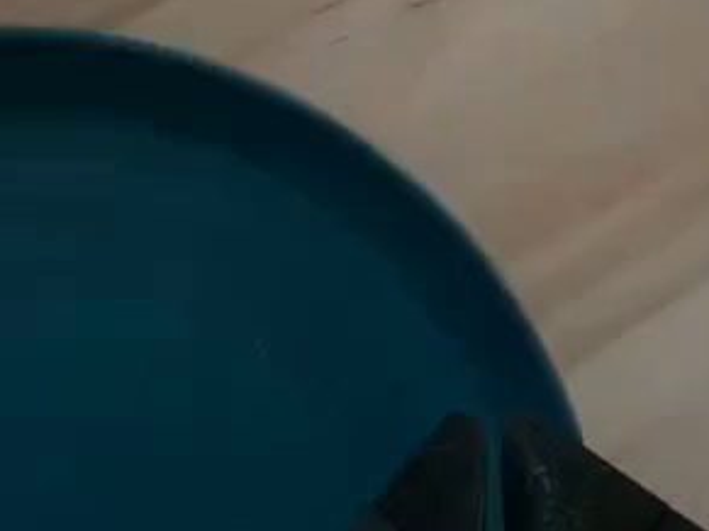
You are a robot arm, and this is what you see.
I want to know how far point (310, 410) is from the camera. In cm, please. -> 14.9 cm.
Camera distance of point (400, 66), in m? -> 0.168 m.
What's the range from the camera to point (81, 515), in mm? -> 146 mm.
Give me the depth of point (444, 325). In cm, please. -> 14.9 cm.
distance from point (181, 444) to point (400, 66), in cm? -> 8.8 cm.
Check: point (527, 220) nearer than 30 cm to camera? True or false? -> True.
